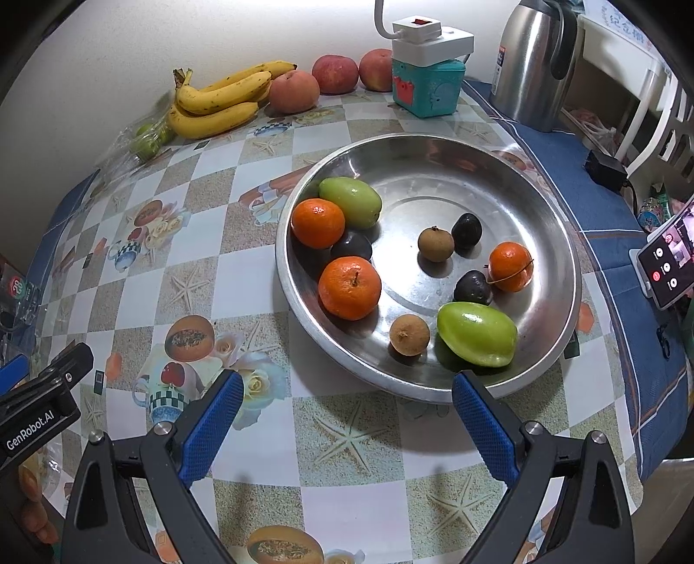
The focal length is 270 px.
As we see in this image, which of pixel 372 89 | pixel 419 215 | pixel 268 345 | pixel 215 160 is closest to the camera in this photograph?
pixel 268 345

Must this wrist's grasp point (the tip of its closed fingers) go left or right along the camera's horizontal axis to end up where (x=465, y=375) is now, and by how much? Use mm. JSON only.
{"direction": "right", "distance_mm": 49}

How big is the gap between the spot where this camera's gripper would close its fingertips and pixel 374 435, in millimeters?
58

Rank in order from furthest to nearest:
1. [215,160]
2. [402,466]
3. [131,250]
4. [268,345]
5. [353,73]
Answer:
[353,73], [215,160], [131,250], [268,345], [402,466]

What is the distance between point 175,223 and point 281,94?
221mm

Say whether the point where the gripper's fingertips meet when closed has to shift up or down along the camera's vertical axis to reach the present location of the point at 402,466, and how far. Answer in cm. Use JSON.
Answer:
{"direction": "down", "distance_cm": 7.0}

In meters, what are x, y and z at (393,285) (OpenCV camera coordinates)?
(0.035, -0.010, 0.193)

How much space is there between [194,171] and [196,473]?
34.4 cm

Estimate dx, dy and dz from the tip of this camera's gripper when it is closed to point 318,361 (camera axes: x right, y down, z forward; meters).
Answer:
(-0.019, 0.006, 0.046)

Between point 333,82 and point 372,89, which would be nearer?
point 333,82

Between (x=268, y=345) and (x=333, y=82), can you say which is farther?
(x=333, y=82)

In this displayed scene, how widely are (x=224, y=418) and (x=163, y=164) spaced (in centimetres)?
41.1

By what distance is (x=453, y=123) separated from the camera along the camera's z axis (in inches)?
11.02

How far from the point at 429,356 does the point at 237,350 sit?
13.6 cm

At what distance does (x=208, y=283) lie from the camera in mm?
209

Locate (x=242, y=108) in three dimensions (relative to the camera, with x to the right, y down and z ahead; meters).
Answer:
(-0.151, -0.277, 0.294)

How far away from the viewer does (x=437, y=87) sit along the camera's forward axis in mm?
241

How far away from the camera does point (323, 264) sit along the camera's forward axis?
20.1 centimetres

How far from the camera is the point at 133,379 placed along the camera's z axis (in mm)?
176

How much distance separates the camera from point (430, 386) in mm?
132

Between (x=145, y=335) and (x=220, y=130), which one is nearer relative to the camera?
(x=145, y=335)

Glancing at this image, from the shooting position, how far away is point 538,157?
0.813 feet

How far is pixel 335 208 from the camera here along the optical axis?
6.93 inches

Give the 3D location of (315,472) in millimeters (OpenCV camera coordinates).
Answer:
(-19, 112, 144)

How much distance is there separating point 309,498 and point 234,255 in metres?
0.200

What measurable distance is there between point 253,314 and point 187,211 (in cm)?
16.5
